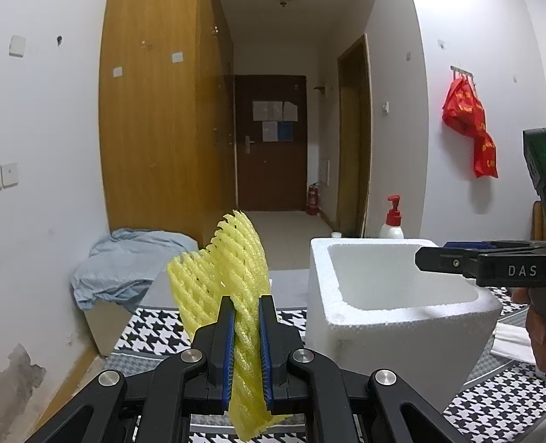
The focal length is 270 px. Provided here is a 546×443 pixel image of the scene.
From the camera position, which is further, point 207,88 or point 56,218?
point 207,88

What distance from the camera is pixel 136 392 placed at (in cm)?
6.0

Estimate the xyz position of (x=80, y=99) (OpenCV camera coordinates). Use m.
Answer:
(-0.972, -0.659, 1.024)

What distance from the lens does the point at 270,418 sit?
84mm

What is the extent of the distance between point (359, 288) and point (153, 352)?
309 millimetres

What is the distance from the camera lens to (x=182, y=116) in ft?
4.21

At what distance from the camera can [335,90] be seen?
283.6 cm

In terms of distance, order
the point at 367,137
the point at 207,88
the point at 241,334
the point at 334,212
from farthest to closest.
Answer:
the point at 334,212
the point at 367,137
the point at 207,88
the point at 241,334

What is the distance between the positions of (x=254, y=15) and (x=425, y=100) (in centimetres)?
231.1

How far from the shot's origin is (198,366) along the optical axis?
0.07 metres

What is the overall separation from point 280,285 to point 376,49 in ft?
6.79

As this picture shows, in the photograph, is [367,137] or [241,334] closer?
[241,334]

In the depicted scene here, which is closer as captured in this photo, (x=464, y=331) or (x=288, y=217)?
(x=464, y=331)

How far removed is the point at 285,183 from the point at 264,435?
3.88 m

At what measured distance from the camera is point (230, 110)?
10.202 ft

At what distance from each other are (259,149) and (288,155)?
438 mm

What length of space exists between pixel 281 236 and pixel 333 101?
174.4 cm

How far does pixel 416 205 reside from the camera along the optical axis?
1.48 m

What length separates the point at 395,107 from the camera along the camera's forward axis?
63.76 inches

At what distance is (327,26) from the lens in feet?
8.80

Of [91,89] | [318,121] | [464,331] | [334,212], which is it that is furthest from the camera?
[318,121]

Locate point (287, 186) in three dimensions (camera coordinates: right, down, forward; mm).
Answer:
(223, -527, 4025)

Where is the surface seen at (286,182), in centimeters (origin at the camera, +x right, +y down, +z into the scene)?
(20.3, -57.8, 401.0)
